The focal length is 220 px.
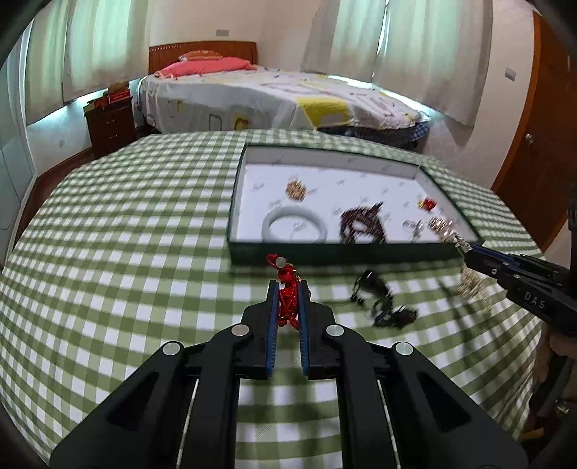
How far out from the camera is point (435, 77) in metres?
1.043

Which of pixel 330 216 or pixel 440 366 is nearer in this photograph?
pixel 440 366

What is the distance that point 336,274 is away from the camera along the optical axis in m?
0.207

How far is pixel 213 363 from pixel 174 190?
277 millimetres

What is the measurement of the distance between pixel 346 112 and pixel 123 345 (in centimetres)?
75.3

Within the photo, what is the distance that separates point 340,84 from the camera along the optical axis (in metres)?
1.223

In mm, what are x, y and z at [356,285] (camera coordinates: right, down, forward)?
(63, 49, 197)

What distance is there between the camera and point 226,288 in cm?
18.3

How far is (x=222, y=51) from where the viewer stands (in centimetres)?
183.3

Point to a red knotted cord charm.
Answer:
(287,296)

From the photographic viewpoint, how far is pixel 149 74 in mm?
1411

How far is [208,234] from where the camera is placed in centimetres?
22.6

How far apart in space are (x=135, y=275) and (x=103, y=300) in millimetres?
45

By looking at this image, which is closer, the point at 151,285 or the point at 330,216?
the point at 151,285

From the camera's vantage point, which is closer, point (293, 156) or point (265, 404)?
point (265, 404)

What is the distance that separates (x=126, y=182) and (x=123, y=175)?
0.031m

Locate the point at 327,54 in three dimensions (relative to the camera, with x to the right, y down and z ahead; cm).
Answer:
(35.7, -163.7, 152.8)

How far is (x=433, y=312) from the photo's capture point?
0.181m
